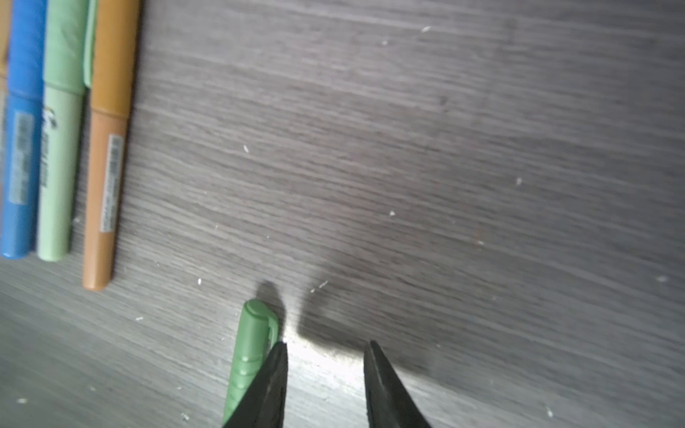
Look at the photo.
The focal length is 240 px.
How far away does the surface at [48, 128] sit from the point where this was shot?
Around 11.0 cm.
Estimate how far from the lens the dark green pen cap located at [250, 352] is.
About 10.1 cm from the camera.
i need the depth for the surface at [334, 140]
9.5 cm, roughly.
Is the gap between the camera and the surface at [192, 380] smaller than 26 cm? True or false?
true
Please estimate how far the surface at [334, 140] lies from the dark green pen cap located at [250, 352].
8.9 cm or so.
What's the distance to the surface at [360, 327] from the camera position?
Estimated at 10.1 cm.
Next, the distance between the surface at [48, 128] and the surface at [526, 309].
Approximately 21.4 cm.
What distance separates the surface at [236, 351] from the camera?
Maybe 10.3 cm.
